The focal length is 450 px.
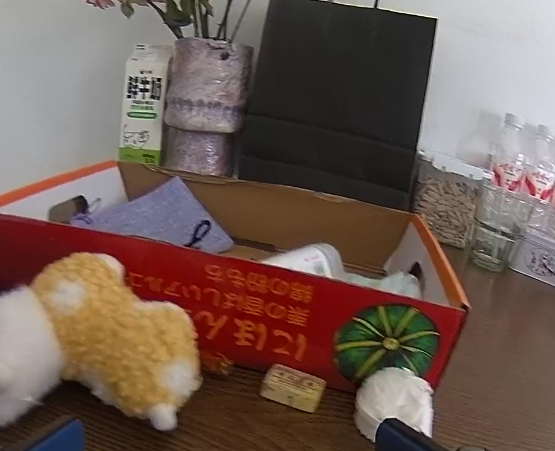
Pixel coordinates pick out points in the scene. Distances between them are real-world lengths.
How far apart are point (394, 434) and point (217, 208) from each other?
1.282 feet

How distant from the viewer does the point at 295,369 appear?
10.12 inches

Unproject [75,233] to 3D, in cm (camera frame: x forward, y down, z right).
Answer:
(25.3, 0.2, -12.1)

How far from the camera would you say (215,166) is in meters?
0.728

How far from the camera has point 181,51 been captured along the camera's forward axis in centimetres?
66.8

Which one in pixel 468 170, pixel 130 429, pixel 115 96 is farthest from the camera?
pixel 115 96

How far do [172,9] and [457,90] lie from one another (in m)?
0.474

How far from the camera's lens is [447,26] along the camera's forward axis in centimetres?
67.5

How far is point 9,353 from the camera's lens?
0.163 metres

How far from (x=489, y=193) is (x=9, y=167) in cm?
99.3

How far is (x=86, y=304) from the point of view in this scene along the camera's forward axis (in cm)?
19.3

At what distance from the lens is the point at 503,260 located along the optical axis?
588mm

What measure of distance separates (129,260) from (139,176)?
25.1 cm

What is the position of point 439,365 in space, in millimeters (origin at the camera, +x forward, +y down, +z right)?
(241, 77, 96)

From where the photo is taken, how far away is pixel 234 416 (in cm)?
22.2

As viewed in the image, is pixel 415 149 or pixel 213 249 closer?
pixel 213 249

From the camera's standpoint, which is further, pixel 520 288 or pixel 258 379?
pixel 520 288
